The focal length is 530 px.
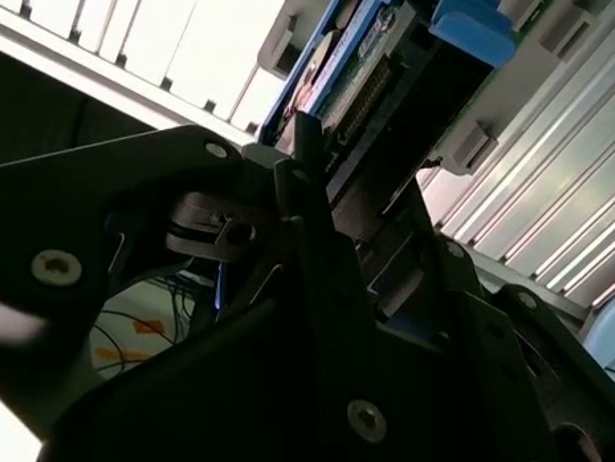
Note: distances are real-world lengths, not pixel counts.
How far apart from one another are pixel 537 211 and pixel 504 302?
401mm

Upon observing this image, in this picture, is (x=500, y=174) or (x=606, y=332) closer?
(x=500, y=174)

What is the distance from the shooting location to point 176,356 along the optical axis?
0.07 metres

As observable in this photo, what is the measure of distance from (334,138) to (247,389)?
84 mm

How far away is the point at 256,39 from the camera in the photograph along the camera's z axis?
0.40 metres

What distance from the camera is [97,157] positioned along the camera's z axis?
9.3cm

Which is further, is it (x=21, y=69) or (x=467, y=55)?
(x=21, y=69)

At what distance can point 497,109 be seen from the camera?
1.374 ft

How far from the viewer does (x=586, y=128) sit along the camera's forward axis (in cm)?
43.5

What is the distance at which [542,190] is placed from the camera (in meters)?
0.47

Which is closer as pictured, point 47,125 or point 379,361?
point 379,361

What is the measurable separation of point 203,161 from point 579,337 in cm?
53.8

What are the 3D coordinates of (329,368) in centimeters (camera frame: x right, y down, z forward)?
(0.3, 1.9, 7.3)

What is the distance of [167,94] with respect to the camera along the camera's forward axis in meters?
0.43

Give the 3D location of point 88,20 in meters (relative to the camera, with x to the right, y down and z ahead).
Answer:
(-0.172, -0.164, 0.399)

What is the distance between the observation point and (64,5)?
393mm

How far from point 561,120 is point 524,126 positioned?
0.03 meters

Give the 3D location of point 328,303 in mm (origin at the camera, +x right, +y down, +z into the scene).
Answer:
(3, 11, 84)

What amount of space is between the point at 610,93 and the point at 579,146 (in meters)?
0.05

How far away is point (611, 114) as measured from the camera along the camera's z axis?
42.7 centimetres

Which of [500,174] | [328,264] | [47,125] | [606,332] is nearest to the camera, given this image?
[328,264]

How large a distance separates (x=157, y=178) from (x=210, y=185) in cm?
1.3

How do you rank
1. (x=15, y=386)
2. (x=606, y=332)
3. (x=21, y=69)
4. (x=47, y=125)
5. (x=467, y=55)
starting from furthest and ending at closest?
(x=47, y=125)
(x=21, y=69)
(x=606, y=332)
(x=467, y=55)
(x=15, y=386)
